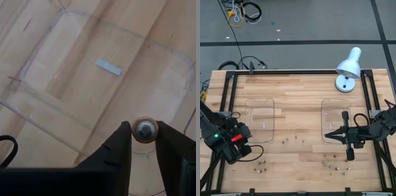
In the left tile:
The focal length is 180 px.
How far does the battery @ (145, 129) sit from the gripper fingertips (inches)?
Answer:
0.6 in in a straight line.
